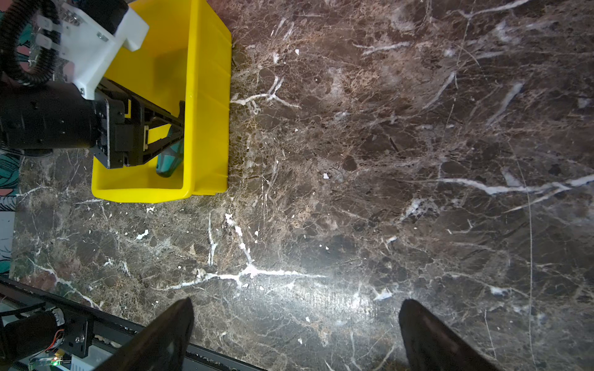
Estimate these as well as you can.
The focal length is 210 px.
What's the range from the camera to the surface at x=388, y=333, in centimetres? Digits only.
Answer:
21.8
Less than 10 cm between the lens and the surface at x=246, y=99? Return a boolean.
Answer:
false
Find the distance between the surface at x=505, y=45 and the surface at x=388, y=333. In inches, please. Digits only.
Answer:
11.2
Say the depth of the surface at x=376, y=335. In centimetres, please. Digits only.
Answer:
22.1
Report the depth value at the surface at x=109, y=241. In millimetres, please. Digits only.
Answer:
384
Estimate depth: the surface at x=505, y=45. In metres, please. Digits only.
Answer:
0.195
